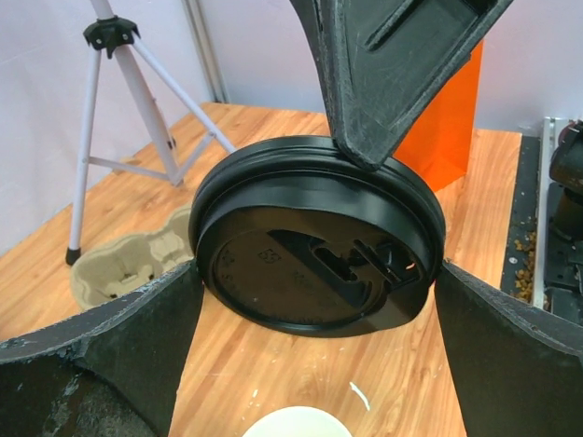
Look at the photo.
Prompt: distance from camera to the spot at (537,283)? (Unit: m)
Response: Relative to the camera, the spot at (537,283) sits at a depth of 0.448 m.

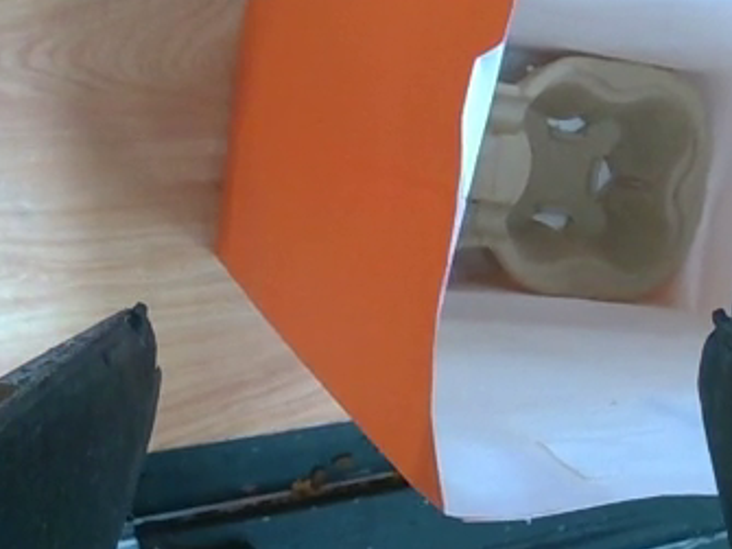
Prompt: distance from camera to the spot at (623,97)? (Unit: m)
Response: Relative to the camera, the spot at (623,97) sits at a depth of 0.406 m.

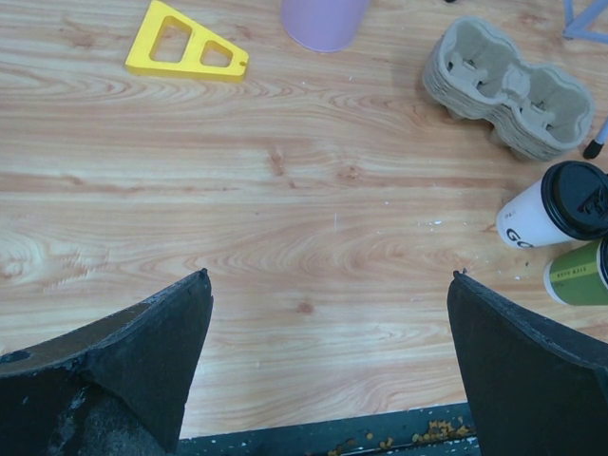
Prompt: distance from camera to the spot at (480,134)? (Unit: m)
Response: Relative to the camera, the spot at (480,134) sits at a depth of 0.553 m.

